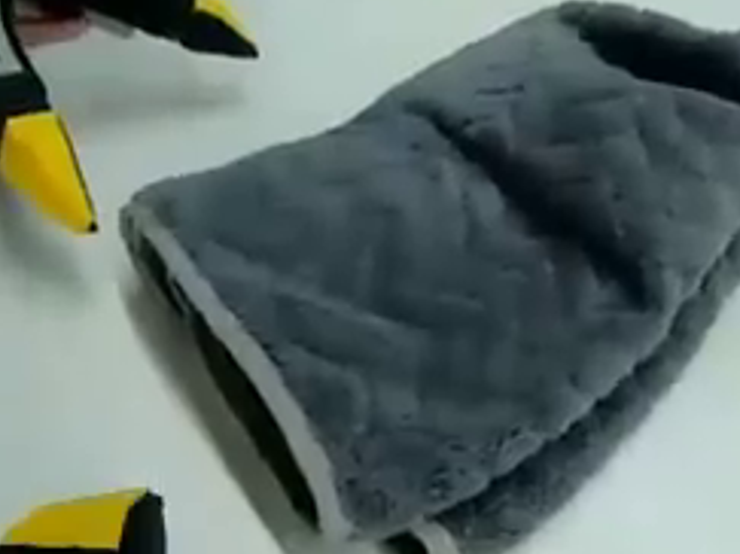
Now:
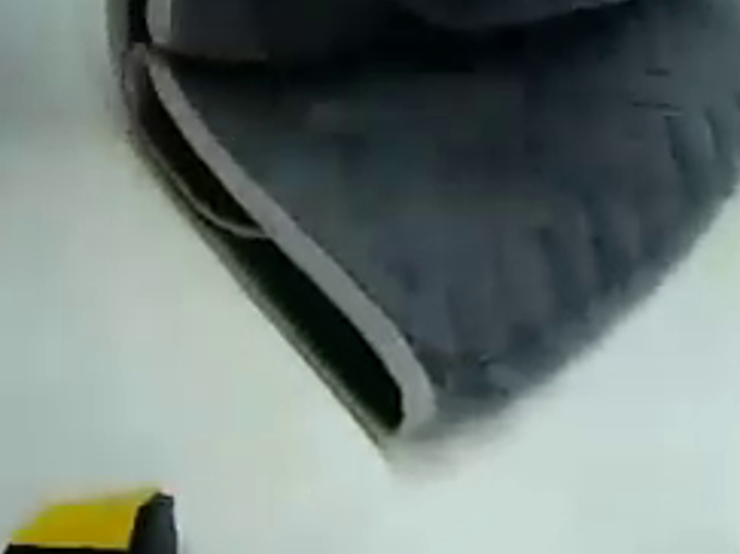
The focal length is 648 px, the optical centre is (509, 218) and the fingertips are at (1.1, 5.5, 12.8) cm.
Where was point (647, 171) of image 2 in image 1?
[634, 314]
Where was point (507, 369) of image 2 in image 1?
[517, 501]
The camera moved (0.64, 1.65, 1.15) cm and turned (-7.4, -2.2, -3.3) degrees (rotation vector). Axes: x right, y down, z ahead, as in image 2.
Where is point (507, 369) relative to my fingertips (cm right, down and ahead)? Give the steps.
Match in image 1: (517, 501)
Lens distortion: too large to triangulate
Estimated depth ≈ 14.7 cm
Right of the camera = (x - centre x) * depth / focal length = (507 - 509) * 14.7 / 648 = 0.0 cm
Down from the camera = (y - centre y) * depth / focal length = (369 - 218) * 14.7 / 648 = 3.4 cm
Offset = (right, down, depth) - fingertips = (0.0, 3.4, 14.7) - (1.1, 5.5, 12.8) = (-1.1, -2.1, 1.9) cm
Between the fingers? no
